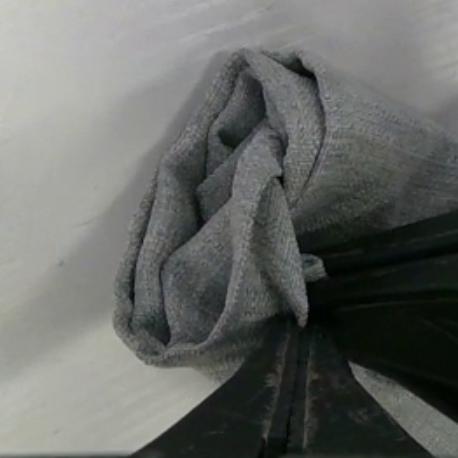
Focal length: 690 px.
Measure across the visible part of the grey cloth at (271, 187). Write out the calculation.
Physical size ~ 7.9 cm
Endpoints: (116, 292), (394, 105)
Apparent size = sqrt((394 - 116)**2 + (292 - 105)**2) = 335 px
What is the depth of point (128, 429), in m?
0.182
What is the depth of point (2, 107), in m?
0.143
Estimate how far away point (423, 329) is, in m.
0.135
